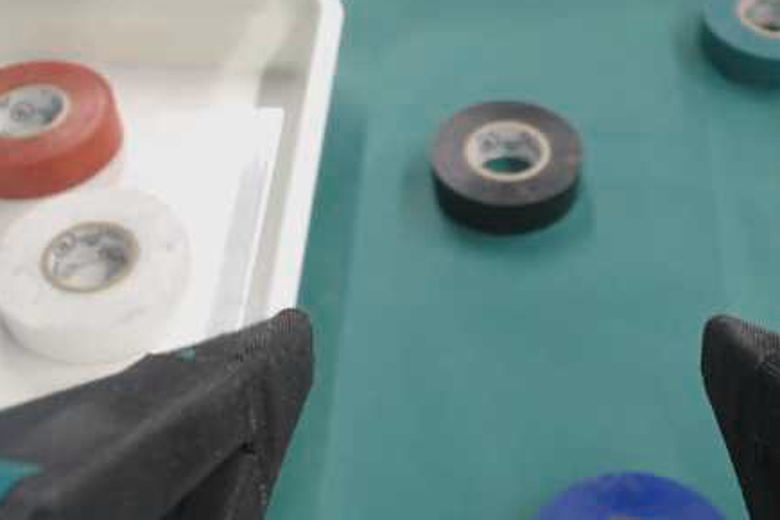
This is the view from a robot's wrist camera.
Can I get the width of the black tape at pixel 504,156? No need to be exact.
6 cm
